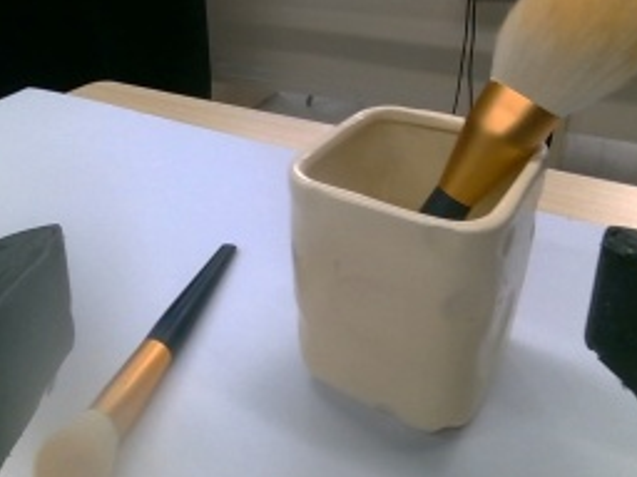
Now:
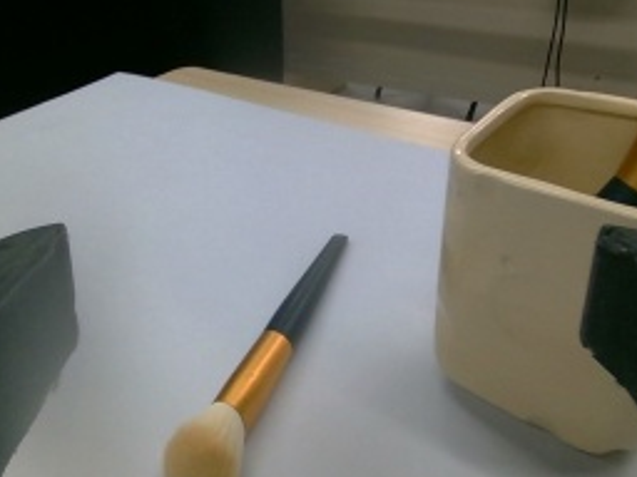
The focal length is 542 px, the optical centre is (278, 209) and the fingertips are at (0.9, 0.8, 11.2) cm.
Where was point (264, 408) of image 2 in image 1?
[141, 412]
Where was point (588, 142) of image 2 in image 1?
[425, 155]
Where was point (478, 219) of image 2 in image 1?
[313, 229]
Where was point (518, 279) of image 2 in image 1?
[349, 281]
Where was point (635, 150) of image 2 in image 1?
[451, 162]
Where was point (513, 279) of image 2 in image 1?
[347, 282]
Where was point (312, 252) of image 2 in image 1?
[203, 262]
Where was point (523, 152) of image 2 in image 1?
[370, 165]
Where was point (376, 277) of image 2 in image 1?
[261, 283]
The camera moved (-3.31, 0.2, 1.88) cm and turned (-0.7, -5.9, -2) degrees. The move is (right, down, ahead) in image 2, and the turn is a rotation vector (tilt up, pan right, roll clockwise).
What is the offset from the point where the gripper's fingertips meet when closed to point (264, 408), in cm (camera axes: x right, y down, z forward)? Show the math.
Same point in image 1: (141, 412)
Lens distortion: small
Without the rotation = (141, 412) rotated by (0.7, 5.9, 2) degrees = (193, 397)
Parallax in x = 193 − 264 = -71 px
Pixels from centre = 193 − 278 = -85 px
Depth = (focal length × move right − pixels from centre × move ahead) / parallax = (542 × (-3.31) − (-85) × 1.88) / (-71) = (-1794.02 − (-159.8)) / (-71) = -1634.22 / (-71) = 23.0 cm
Right of the camera = (x − centre x) × depth / focal length = (264 − 278) × 23.0 / 542 = -0.6 cm
Down from the camera = (y − centre y) × depth / focal length = (408 − 209) × 23.0 / 542 = 8.4 cm
Offset = (right, down, depth) − fingertips = (-0.6, 8.4, 23.0) − (0.9, 0.8, 11.2) = (-1.5, 7.6, 11.8) cm
If I closed now, would that point be between the fingertips? no
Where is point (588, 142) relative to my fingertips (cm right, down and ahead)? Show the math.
Same point in image 1: (425, 155)
Lens distortion: small
Without the rotation = (425, 155) rotated by (0.7, 5.9, 2) degrees = (489, 153)
Parallax in x = 489 − 588 = -99 px
Pixels from centre = 489 − 278 = 211 px
Depth = (focal length × move right − pixels from centre × move ahead) / parallax = (542 × (-3.31) − 211 × 1.88) / (-99) = (-1794.02 − 396.68) / (-99) = -2190.7 / (-99) = 22.1 cm
Right of the camera = (x − centre x) × depth / focal length = (588 − 278) × 22.1 / 542 = 12.6 cm
Down from the camera = (y − centre y) × depth / focal length = (142 − 209) × 22.1 / 542 = -2.7 cm
Offset = (right, down, depth) − fingertips = (12.6, -2.7, 22.1) − (0.9, 0.8, 11.2) = (11.7, -3.5, 10.9) cm
If I closed now, would that point be between the fingertips? no
